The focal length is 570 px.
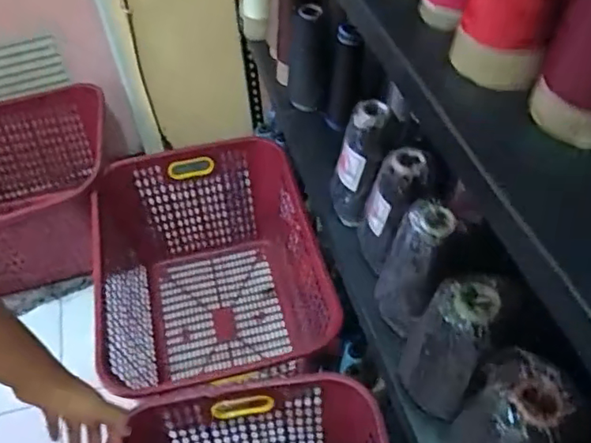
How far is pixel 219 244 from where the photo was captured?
1.382 meters

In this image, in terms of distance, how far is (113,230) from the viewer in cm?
131.1

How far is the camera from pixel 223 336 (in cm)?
127.5

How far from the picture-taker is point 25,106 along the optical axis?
136.7 cm

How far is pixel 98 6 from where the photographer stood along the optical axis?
3.859 feet

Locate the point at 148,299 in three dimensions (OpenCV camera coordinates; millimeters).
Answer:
(-332, 177, 1293)

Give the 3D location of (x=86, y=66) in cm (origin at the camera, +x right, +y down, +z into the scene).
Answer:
(-48.4, -35.9, 131.9)

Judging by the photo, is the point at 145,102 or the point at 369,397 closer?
the point at 369,397

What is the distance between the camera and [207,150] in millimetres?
1233

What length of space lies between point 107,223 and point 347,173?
2.422 feet

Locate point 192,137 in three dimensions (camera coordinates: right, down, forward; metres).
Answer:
(-0.267, -0.217, 1.475)

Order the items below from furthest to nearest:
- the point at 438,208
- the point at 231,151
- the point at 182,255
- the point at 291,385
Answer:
the point at 182,255 → the point at 231,151 → the point at 291,385 → the point at 438,208

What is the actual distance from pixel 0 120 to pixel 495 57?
51.16 inches

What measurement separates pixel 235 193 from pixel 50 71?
0.518m

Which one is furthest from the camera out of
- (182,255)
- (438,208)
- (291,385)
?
(182,255)

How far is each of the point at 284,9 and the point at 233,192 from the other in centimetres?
48.8

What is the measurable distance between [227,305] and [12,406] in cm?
49.9

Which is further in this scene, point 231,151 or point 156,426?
point 231,151

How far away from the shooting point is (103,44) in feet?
4.131

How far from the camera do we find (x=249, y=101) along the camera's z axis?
1354 millimetres

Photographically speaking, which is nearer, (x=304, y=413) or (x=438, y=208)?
(x=438, y=208)

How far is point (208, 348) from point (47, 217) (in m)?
0.484

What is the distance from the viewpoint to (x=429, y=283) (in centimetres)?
60.4
